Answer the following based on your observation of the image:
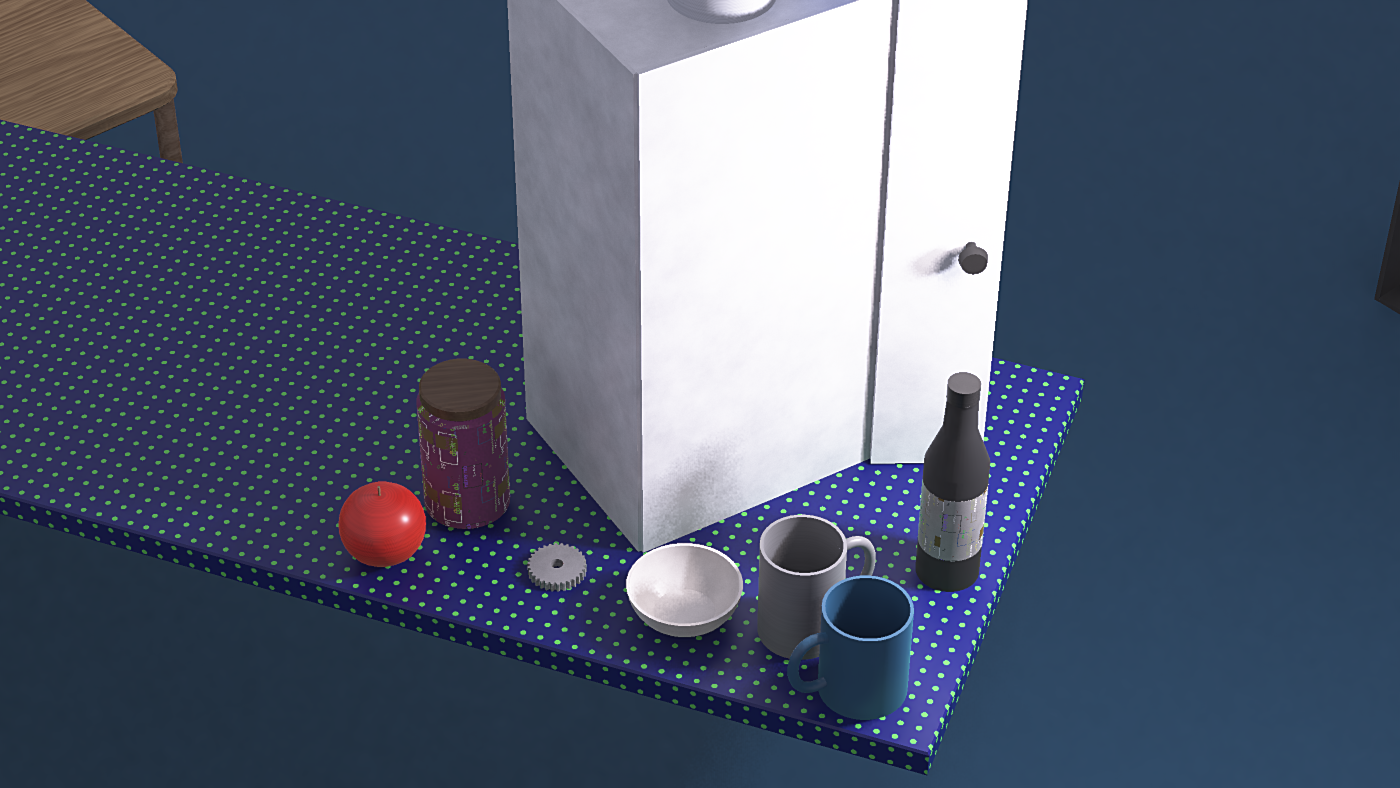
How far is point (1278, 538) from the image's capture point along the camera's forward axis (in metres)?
3.599

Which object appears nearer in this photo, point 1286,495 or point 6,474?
point 6,474

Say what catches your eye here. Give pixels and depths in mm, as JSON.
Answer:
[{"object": "mug", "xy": [800, 578], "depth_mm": 2440}]

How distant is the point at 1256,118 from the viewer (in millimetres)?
4310

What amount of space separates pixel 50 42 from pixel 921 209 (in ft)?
5.147

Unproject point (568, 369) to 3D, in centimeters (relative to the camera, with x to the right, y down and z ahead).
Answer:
(-12.4, -2.3, 260.8)

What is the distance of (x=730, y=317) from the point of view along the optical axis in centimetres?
248.5

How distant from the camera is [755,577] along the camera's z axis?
258.7 cm

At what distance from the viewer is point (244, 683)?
3.393 m

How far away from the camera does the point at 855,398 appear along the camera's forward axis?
2647 mm

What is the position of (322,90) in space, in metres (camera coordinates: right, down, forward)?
(-0.593, -0.477, 4.350)

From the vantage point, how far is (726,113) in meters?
2.334

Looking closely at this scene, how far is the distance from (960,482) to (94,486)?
2.760 feet

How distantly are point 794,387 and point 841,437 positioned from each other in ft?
0.347

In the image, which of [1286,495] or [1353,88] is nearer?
[1286,495]

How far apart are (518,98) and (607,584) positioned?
1.506 feet

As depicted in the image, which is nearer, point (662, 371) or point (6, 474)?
point (662, 371)

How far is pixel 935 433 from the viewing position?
2680 mm
